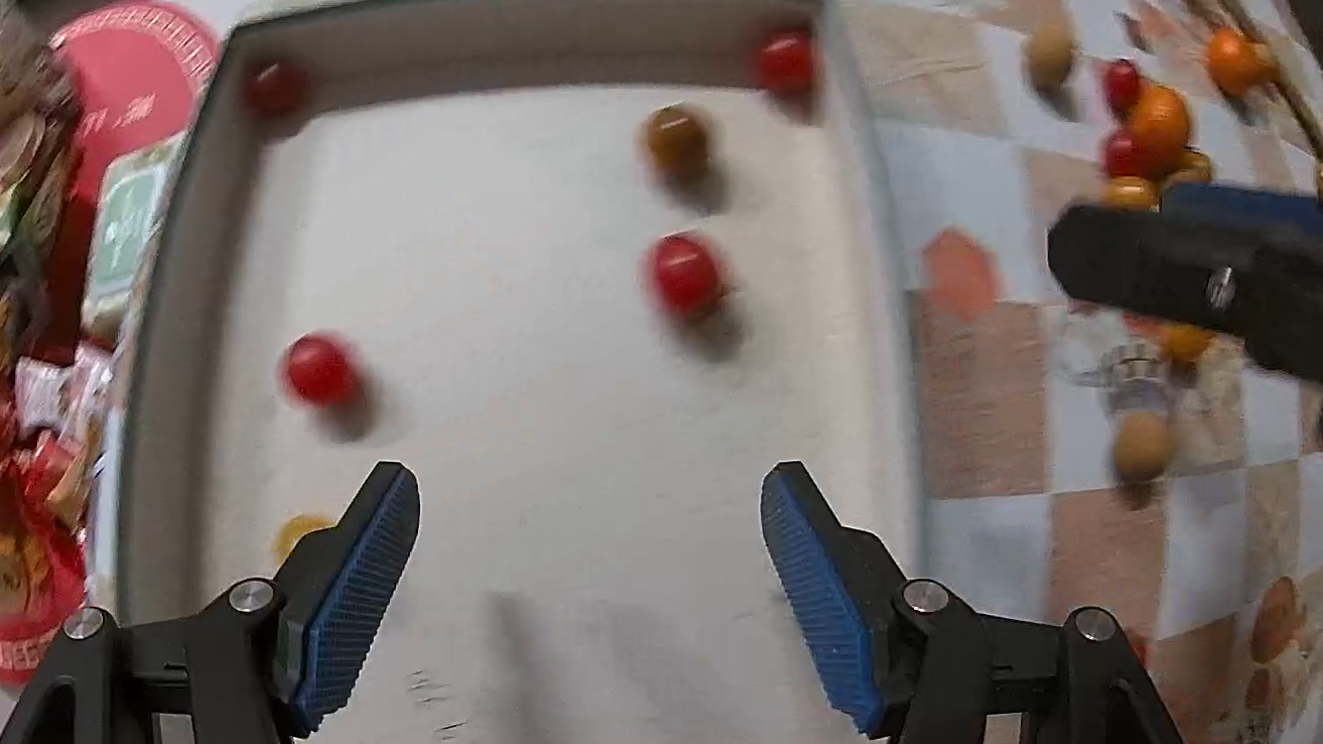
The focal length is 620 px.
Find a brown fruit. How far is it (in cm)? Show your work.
Pixel: (677, 138)
Edges: (662, 108), (696, 176)
Apparent span = √((696 - 662)² + (176 - 108)²) = 76 px
Actual span ≈ 2.2 cm
Depth = focal length × actual span / apparent span = 620 × 2.2 / 76 = 17.9 cm
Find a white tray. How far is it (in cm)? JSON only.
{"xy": [544, 629], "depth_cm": 14.8}
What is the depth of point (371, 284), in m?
0.182
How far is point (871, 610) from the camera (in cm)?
7.1
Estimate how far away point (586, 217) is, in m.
0.185
